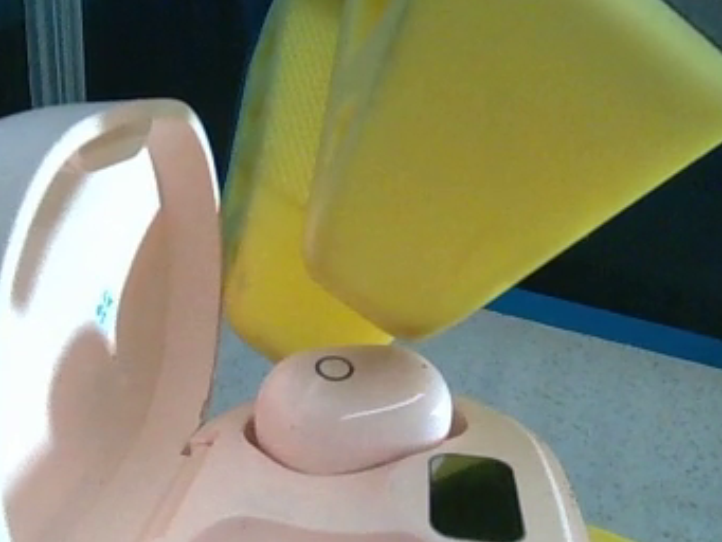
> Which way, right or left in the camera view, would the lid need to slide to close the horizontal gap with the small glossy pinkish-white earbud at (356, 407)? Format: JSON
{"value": "right"}
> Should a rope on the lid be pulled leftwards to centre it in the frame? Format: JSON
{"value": "no"}
